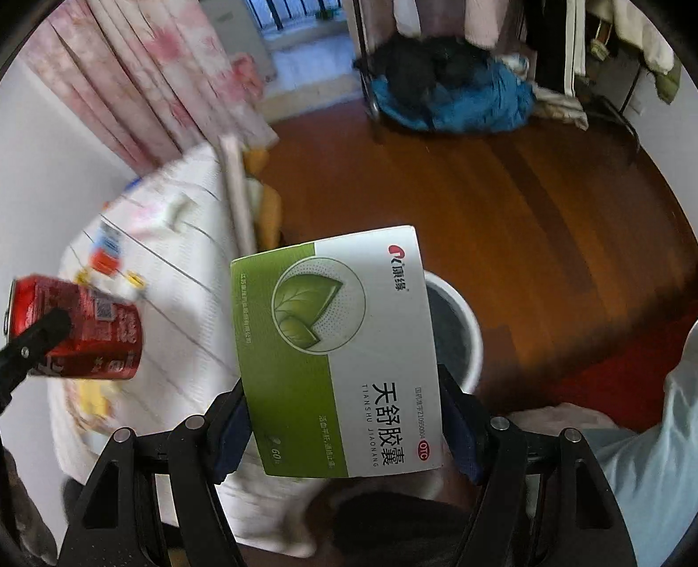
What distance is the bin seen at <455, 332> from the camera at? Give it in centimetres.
Around 41.6cm.
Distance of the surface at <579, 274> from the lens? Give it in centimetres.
Around 60.5cm.
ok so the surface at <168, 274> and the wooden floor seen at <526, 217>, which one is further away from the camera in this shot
The wooden floor seen at <526, 217>.
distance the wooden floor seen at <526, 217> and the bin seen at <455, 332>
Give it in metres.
Around 0.549m.
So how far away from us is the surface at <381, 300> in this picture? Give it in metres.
Around 0.084m.
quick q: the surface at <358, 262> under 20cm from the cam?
Yes.
